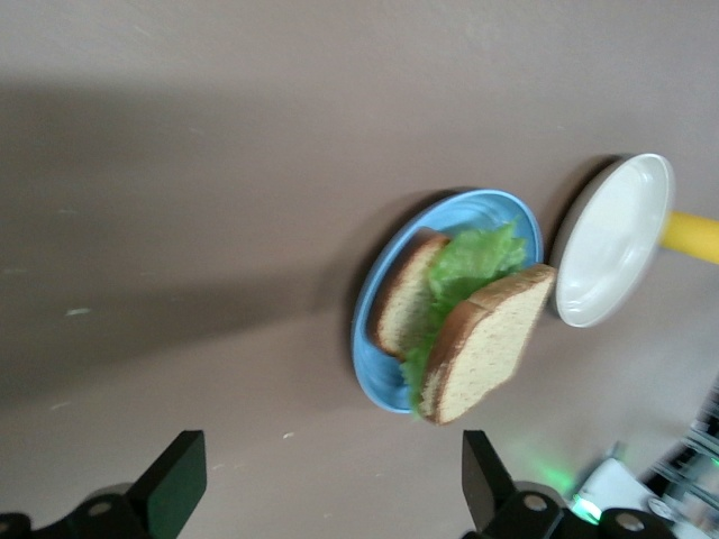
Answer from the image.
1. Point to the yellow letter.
There isn't a yellow letter in this view.
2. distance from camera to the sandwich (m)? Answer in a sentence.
It's roughly 0.280 metres from the lens.
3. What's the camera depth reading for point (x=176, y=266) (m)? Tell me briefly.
Somewhere near 0.239 metres.
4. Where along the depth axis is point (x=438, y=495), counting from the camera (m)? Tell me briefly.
Roughly 0.530 metres.
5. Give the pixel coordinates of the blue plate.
(x=376, y=359)
